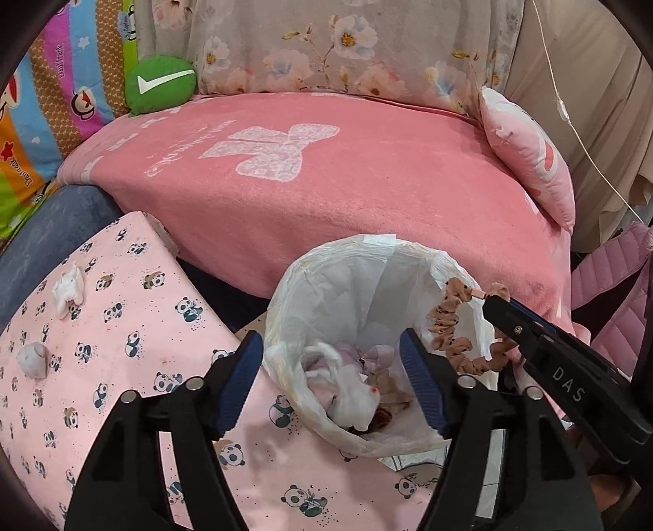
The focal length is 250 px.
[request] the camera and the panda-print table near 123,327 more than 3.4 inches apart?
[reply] Yes.
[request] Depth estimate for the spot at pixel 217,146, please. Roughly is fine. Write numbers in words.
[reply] Seventeen inches.
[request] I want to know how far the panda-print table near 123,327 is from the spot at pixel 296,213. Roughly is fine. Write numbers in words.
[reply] Eleven inches.
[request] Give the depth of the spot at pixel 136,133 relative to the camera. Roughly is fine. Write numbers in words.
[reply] Twenty-one inches.
